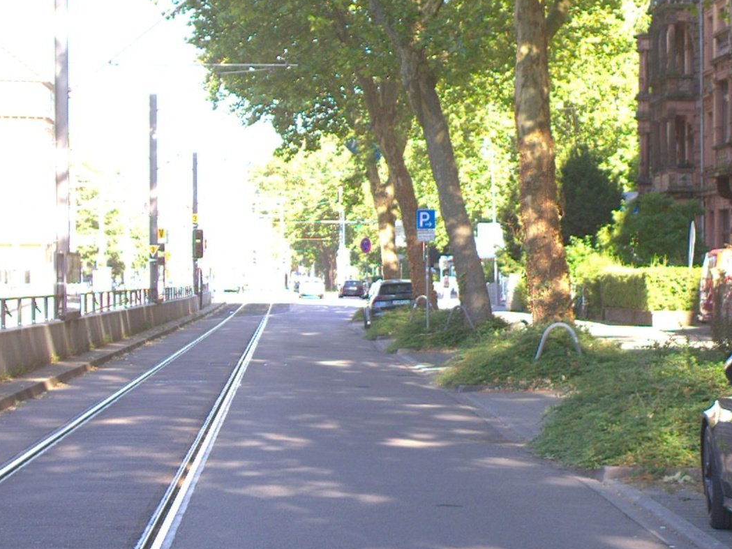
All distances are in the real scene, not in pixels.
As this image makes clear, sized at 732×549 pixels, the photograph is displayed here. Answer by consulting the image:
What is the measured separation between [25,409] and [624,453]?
1092cm

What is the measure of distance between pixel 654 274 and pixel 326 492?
1952 inches

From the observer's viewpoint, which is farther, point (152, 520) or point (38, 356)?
point (38, 356)

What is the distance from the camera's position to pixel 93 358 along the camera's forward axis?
40.8m

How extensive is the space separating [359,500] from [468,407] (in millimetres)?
12271

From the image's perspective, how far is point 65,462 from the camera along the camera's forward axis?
19677 millimetres

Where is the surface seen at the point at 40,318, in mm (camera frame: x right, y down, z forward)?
(-4837, 646, 35406)

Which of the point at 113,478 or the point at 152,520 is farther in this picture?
the point at 113,478

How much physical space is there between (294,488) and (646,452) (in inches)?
108

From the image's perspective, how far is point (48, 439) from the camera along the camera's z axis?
2243 centimetres

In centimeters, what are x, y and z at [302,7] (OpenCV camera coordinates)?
(-161, -673, 6065)

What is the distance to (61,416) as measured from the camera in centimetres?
2605

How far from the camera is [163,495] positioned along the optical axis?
1680 centimetres

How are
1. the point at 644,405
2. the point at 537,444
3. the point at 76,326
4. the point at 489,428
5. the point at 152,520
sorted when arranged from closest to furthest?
the point at 152,520, the point at 644,405, the point at 537,444, the point at 489,428, the point at 76,326

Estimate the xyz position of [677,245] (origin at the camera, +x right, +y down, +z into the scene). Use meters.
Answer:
(10.06, -0.91, 77.37)

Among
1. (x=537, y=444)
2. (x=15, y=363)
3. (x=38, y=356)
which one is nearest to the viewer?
(x=537, y=444)

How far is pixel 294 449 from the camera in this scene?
70.1 ft

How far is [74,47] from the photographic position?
42.4m

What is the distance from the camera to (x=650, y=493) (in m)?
16.9

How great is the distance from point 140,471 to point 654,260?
2352 inches

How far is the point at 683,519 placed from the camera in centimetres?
1530

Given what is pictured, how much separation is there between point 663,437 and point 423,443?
194 inches

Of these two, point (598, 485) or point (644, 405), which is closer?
point (598, 485)
